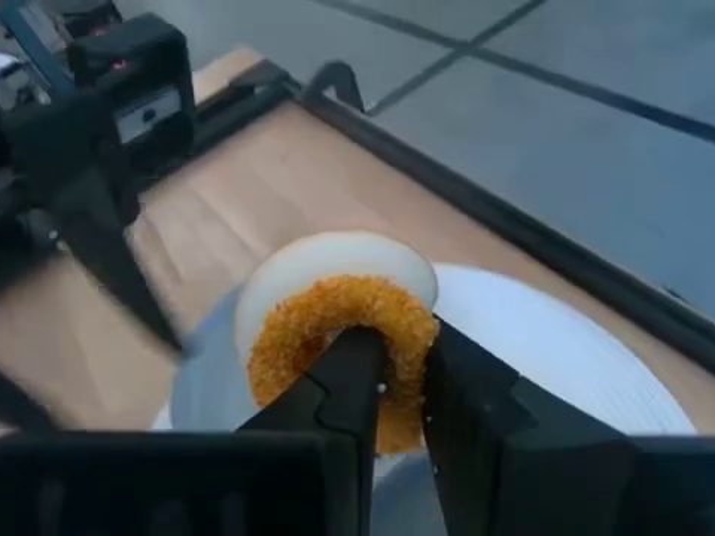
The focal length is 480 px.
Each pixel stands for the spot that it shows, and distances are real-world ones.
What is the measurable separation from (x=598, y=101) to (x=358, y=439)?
1.899m

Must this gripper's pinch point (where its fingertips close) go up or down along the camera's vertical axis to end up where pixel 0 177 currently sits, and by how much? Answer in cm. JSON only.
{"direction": "up", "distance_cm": 4.7}

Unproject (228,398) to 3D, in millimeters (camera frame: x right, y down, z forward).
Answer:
(-96, 96, 356)

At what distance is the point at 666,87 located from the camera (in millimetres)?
1649

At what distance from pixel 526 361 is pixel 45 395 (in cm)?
38.4

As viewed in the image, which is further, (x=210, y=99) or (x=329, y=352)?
(x=210, y=99)

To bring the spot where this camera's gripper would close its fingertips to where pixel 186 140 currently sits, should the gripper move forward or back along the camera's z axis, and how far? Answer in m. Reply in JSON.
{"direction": "forward", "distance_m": 0.095}

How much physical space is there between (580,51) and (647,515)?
2.193m

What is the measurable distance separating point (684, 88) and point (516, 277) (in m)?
1.702

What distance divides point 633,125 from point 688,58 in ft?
1.390

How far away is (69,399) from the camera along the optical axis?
15.32 inches

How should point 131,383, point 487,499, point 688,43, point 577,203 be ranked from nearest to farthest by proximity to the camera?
1. point 487,499
2. point 131,383
3. point 577,203
4. point 688,43

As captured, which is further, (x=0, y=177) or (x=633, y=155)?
(x=633, y=155)

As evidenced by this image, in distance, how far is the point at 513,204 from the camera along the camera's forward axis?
0.398 meters

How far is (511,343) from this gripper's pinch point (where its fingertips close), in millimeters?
249

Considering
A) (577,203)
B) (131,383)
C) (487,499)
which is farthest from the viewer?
(577,203)

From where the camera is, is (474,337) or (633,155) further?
(633,155)

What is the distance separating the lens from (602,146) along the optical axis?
5.031 feet

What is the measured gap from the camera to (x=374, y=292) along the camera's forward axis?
3.86 inches

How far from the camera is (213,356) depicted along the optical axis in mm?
371

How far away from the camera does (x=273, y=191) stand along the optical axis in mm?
496

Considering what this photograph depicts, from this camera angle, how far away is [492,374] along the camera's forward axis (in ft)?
0.249

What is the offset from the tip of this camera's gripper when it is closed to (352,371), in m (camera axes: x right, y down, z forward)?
(-0.008, -0.002, -0.032)

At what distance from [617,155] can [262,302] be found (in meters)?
1.651

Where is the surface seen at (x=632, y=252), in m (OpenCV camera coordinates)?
(0.715, -0.041, 1.275)

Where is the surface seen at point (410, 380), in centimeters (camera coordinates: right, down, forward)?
(1.0, 2.2, 9.7)

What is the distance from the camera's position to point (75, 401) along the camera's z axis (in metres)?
0.388
